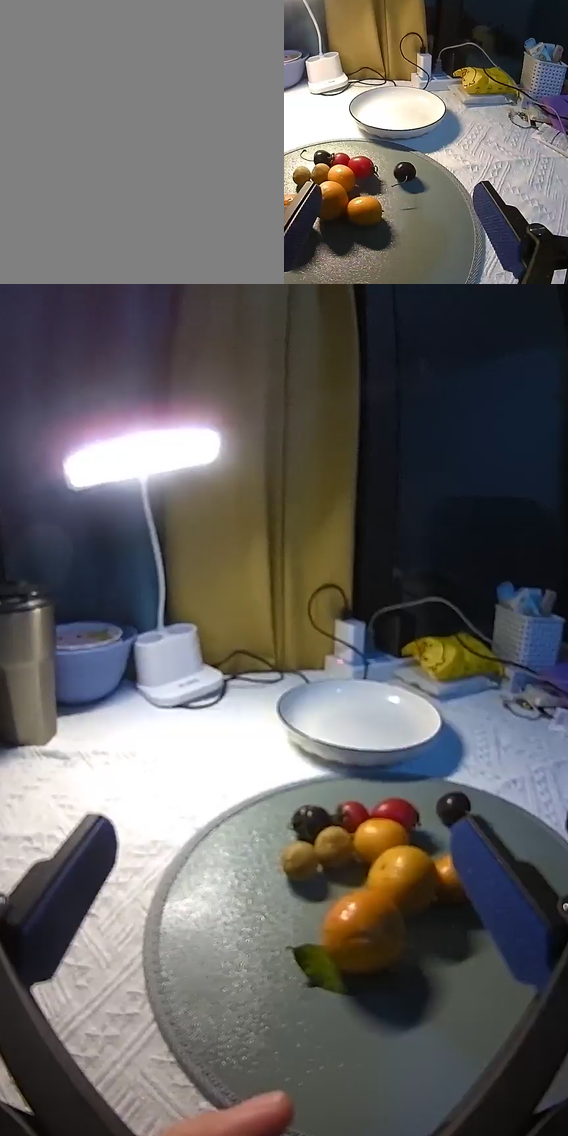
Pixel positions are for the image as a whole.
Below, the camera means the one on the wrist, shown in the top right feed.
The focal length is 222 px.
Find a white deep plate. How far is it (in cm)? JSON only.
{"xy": [396, 107], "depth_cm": 45.2}
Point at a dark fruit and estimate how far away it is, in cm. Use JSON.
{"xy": [322, 157], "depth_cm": 28.2}
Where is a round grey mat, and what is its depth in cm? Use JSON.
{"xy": [400, 264], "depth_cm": 18.0}
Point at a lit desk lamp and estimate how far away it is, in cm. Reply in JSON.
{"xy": [325, 74], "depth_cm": 54.1}
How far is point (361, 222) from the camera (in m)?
0.21
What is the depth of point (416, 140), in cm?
36.1
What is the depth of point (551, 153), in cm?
31.7
